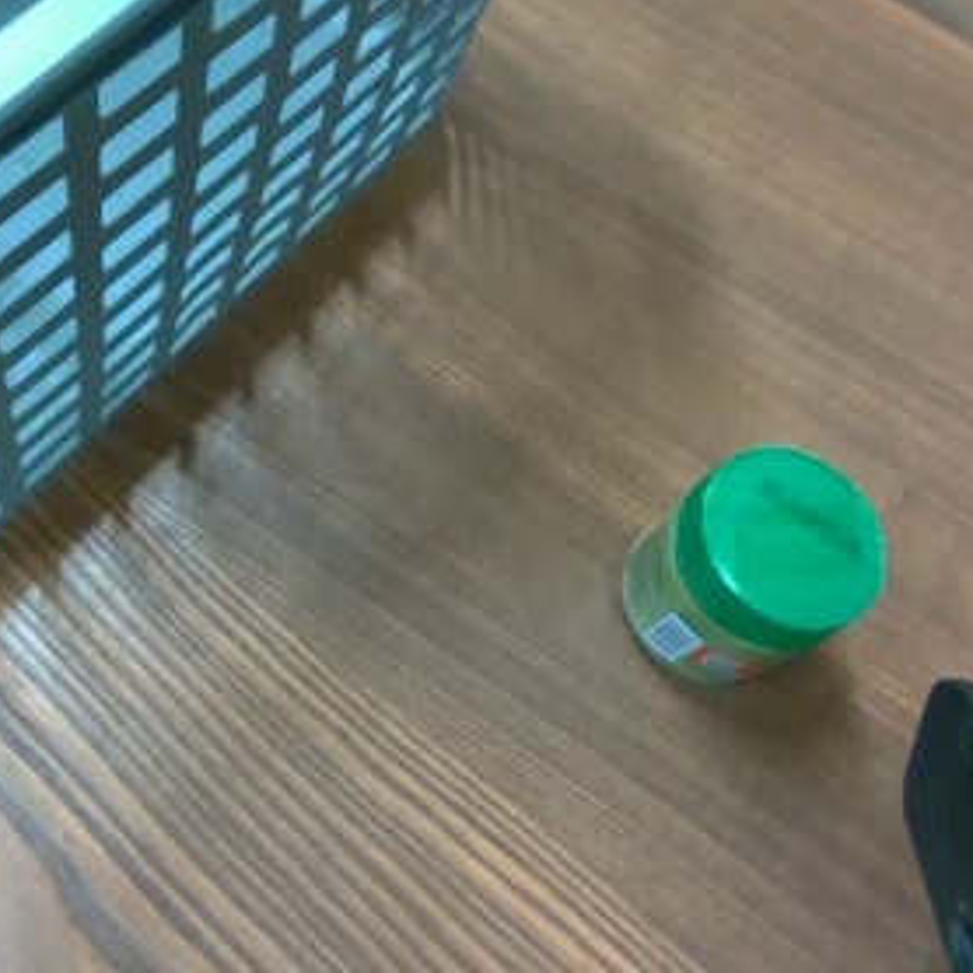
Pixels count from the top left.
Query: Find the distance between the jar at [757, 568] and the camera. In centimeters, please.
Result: 37.5 centimeters
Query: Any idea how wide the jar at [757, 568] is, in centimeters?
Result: 6.2 centimeters
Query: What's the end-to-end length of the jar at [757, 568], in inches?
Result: 3.7 inches
